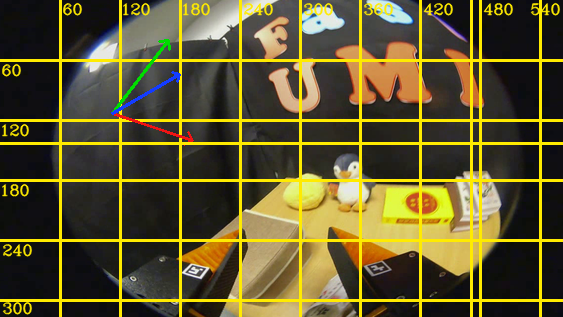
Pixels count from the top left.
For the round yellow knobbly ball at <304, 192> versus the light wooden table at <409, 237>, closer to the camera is the light wooden table.
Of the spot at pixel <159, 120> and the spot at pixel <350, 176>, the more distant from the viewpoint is the spot at pixel <159, 120>.
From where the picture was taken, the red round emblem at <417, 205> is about 370 mm away.
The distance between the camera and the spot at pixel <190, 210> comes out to 806 mm.
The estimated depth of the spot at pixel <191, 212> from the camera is 807 mm.
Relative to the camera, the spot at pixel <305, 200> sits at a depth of 567 mm.
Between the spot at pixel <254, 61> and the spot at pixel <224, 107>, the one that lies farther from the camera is the spot at pixel <224, 107>.
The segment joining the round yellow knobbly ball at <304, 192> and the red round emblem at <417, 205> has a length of 420 mm.
